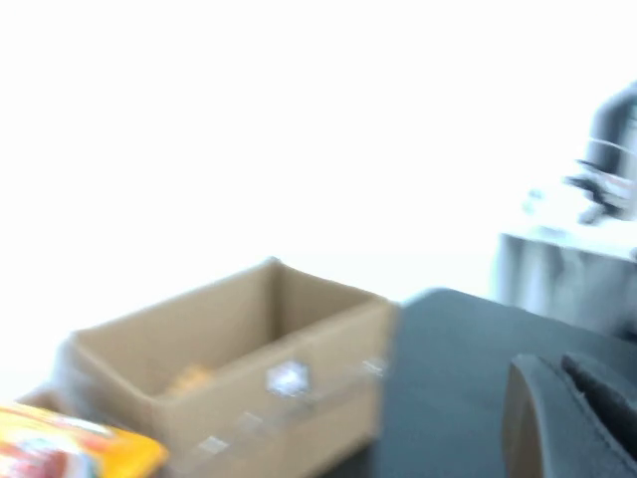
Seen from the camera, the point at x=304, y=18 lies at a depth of 75.7 centimetres.
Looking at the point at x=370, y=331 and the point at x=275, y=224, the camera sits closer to the point at x=370, y=331.
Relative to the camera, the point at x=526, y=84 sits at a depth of 120.5 centimetres.
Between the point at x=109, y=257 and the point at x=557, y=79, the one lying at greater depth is the point at x=557, y=79.
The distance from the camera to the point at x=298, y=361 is 57.9 centimetres.
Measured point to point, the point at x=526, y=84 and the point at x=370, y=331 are 78.7 centimetres apart.
